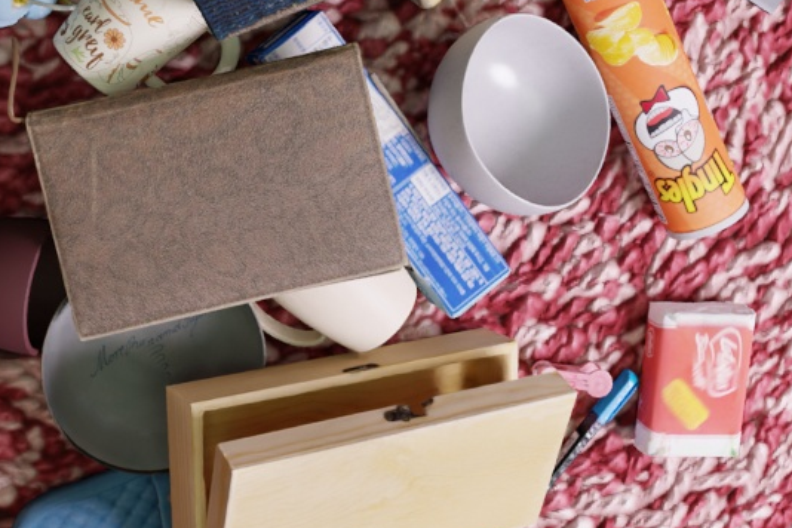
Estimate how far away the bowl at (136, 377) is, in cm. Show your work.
Edges: (41, 364), (265, 364)
Actual span ≈ 15.0 cm
Span in the image = 265 - 41 = 224 px
Focal length ≈ 1360 px
Depth = focal length × actual span / span in the image = 1360 × 15.0 / 224 = 91.1 cm
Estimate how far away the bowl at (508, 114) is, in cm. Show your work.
Edges: (519, 13), (519, 214)
Actual span ≈ 13.6 cm
Span in the image = 214 - 13 = 201 px
Depth = focal length × actual span / span in the image = 1360 × 13.6 / 201 = 92.0 cm
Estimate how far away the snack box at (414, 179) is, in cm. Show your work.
Edges: (283, 28), (483, 297)
Actual span ≈ 22.7 cm
Span in the image = √((483 - 283)² + (297 - 28)²) = 335 px
Depth = focal length × actual span / span in the image = 1360 × 22.7 / 335 = 92.2 cm
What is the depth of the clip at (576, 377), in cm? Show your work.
Edges: (537, 362), (609, 391)
Actual span ≈ 5.7 cm
Span in the image = √((609 - 537)² + (391 - 362)²) = 78 px
Depth = focal length × actual span / span in the image = 1360 × 5.7 / 78 = 99.4 cm
